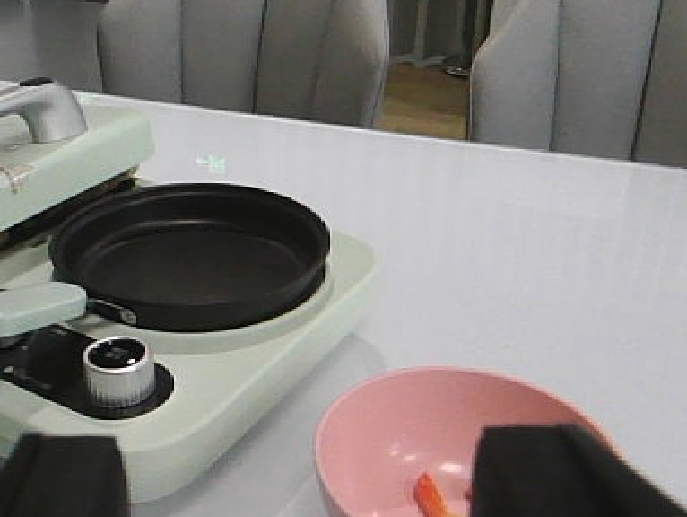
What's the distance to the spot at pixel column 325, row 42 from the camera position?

132.6cm.

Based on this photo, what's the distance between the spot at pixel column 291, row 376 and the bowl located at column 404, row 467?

7.5cm.

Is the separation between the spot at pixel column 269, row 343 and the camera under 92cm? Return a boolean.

True

